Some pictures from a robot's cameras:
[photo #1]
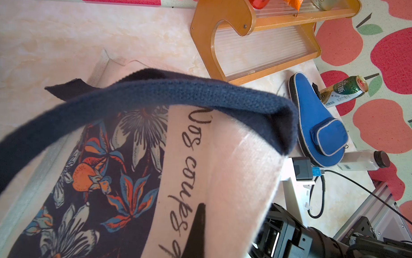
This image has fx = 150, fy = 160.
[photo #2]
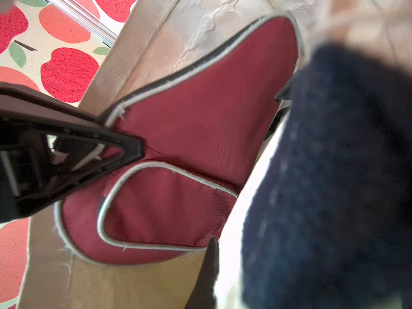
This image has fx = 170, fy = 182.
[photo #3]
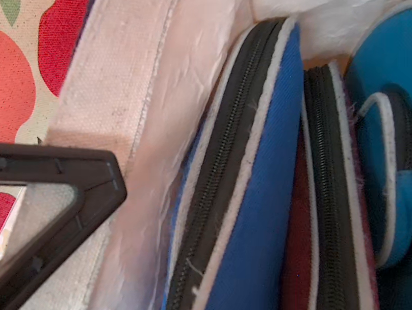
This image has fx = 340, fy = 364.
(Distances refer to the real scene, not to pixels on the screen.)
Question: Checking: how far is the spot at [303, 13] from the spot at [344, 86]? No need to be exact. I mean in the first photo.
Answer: 0.28m

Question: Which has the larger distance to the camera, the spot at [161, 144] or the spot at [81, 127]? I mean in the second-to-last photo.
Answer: The spot at [161, 144]

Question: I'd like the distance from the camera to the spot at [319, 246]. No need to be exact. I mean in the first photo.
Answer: 0.20m

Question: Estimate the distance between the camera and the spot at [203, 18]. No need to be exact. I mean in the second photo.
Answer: 0.17m

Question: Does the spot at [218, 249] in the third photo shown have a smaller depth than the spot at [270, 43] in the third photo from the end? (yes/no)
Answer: Yes

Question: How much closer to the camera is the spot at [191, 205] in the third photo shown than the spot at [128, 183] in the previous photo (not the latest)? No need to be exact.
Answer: 0.03m

